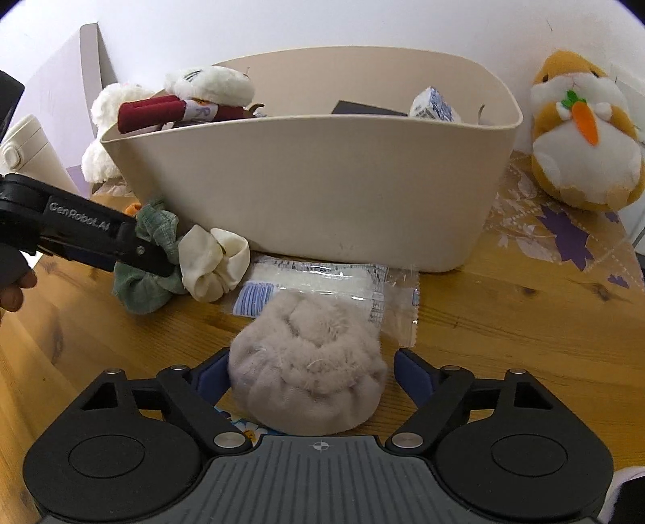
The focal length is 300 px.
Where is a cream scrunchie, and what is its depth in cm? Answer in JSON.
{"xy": [216, 259], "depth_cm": 18.0}
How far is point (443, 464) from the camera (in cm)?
4.8
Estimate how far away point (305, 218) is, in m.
0.17
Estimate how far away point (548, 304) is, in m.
0.18
